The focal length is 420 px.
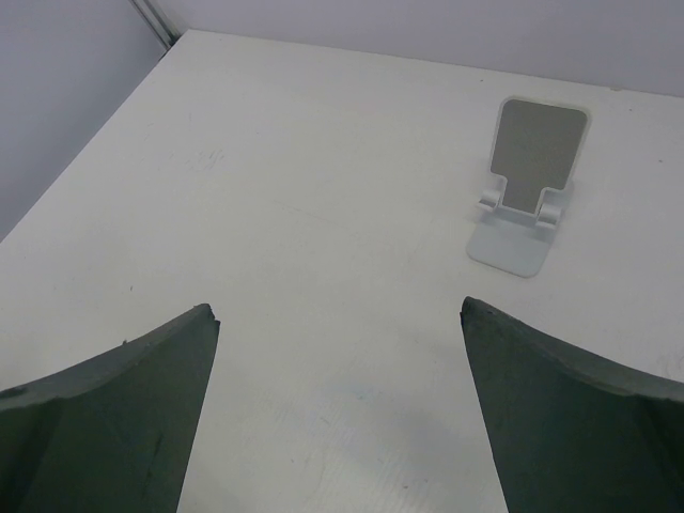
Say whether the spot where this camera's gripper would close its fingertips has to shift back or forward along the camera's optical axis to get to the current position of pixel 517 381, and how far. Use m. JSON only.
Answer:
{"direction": "back", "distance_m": 0.047}

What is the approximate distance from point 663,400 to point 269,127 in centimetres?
55.8

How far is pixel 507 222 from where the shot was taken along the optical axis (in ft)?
1.283

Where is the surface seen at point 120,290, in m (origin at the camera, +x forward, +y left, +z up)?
(0.508, 0.273, -0.034)

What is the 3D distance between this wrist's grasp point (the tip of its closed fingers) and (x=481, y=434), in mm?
236

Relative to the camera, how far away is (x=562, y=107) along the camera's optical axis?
0.296 metres

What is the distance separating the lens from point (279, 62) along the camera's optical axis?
621 millimetres

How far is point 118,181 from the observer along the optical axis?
1.994 feet

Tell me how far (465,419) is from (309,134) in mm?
379

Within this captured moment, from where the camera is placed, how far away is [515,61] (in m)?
0.465

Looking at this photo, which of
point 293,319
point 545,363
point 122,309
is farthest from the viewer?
point 122,309

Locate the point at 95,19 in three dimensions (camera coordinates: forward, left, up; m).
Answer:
(0.694, 0.416, 0.407)

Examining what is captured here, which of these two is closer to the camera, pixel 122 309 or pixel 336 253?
pixel 336 253

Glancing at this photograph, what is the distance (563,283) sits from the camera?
356 millimetres

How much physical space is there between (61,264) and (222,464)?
0.379 metres

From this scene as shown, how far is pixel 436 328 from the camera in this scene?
37.2cm

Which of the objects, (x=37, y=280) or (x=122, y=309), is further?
(x=37, y=280)

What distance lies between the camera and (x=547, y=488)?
0.088 metres

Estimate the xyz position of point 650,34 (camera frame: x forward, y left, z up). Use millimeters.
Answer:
(374, -277, 205)

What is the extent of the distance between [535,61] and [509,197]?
0.203 m

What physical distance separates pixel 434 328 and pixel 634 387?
305mm

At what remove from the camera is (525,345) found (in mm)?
99

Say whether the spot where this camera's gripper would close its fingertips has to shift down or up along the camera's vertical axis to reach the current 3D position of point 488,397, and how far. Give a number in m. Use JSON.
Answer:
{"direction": "down", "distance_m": 0.023}

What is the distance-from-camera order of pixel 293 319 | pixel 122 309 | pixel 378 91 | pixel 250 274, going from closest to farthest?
pixel 293 319 → pixel 250 274 → pixel 122 309 → pixel 378 91

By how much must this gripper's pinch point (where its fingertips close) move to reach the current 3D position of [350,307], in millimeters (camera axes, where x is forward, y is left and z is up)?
(257, -8, -26)

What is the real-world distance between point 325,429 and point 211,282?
0.694 ft

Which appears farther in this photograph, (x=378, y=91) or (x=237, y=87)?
(x=237, y=87)
